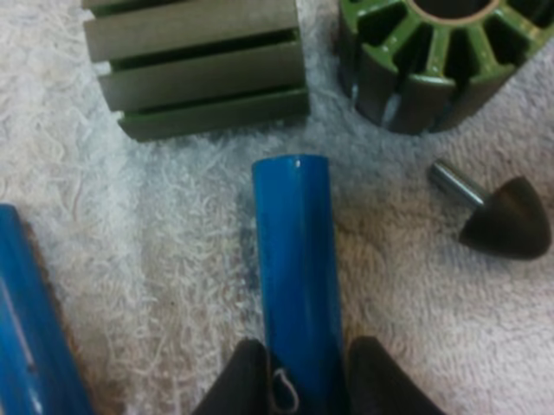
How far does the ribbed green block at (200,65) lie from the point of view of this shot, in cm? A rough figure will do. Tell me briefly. Along the camera's viewing axis, the ribbed green block at (200,65) is 10cm out.
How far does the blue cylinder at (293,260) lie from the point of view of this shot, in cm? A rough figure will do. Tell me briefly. Along the camera's viewing axis, the blue cylinder at (293,260) is 10cm out.
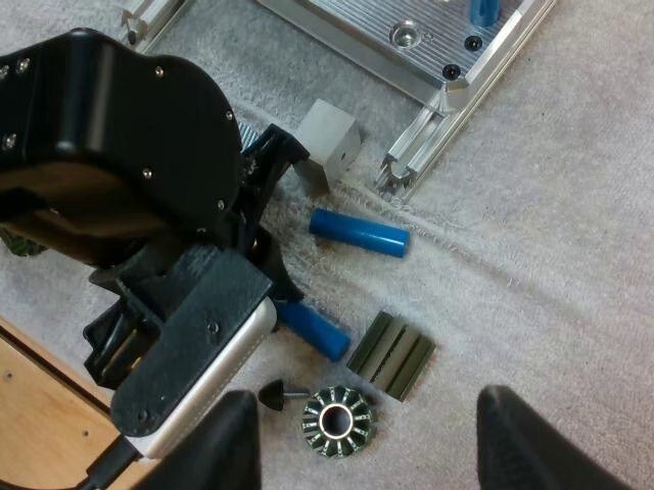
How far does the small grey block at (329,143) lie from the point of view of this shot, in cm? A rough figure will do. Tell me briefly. Along the camera's viewing axis, the small grey block at (329,143) is 39cm out.
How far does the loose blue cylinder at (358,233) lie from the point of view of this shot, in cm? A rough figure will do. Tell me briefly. Along the camera's viewing axis, the loose blue cylinder at (358,233) is 40cm out.
